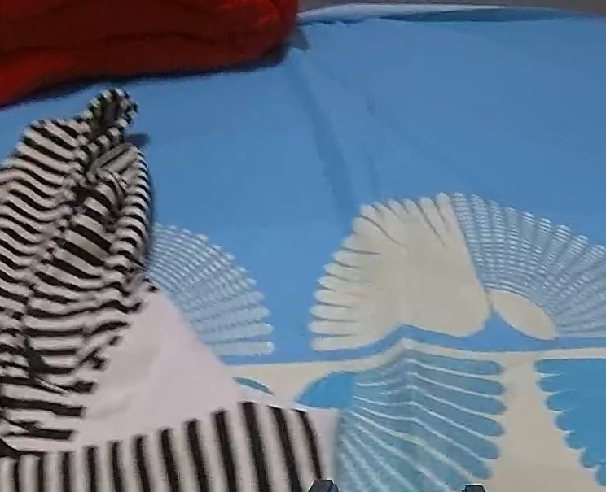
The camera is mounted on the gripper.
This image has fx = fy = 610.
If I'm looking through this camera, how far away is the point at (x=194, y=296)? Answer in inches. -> Around 16.9 in
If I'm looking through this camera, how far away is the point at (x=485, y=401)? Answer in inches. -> Around 13.5 in
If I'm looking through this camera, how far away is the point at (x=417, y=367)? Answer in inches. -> Around 14.4 in
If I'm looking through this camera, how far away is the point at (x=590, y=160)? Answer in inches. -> Around 21.4 in
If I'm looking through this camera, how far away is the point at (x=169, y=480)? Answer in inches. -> Around 12.0 in
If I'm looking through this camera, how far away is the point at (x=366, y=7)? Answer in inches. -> Around 33.6 in
